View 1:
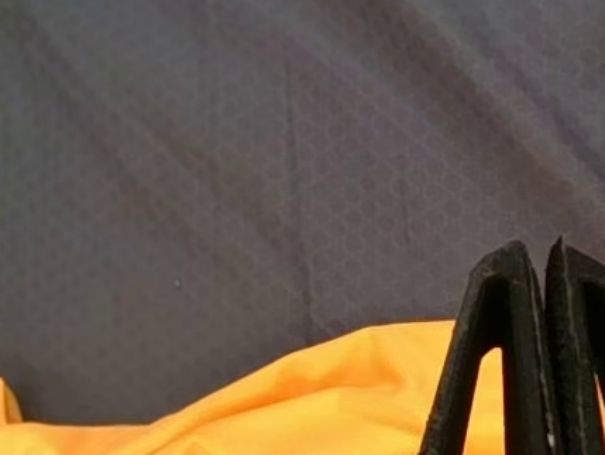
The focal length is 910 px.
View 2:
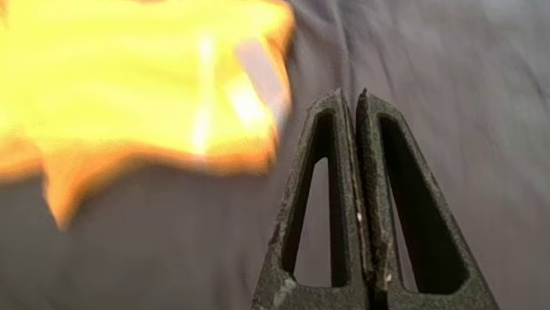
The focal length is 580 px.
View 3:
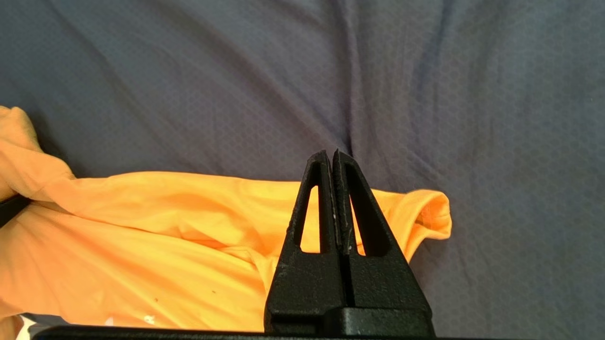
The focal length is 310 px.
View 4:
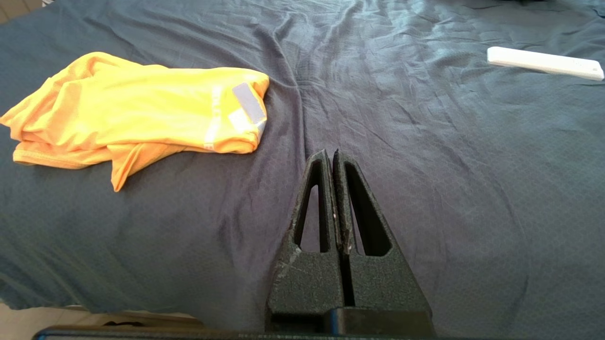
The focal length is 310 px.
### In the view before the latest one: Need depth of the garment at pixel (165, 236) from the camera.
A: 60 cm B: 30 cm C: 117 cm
B

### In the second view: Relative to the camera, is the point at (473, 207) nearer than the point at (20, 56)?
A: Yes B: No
A

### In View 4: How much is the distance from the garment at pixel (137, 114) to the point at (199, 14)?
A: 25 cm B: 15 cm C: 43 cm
C

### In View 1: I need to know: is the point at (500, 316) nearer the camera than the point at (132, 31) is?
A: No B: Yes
B

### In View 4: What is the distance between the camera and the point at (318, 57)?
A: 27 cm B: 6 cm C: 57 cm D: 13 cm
C

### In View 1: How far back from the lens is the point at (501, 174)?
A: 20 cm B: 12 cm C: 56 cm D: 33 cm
D

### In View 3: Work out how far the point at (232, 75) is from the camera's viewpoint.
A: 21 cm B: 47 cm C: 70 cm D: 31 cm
D

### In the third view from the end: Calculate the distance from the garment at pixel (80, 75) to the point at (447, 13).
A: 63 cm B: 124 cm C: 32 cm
C

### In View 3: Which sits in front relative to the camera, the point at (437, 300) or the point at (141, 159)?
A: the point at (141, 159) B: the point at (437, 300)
B

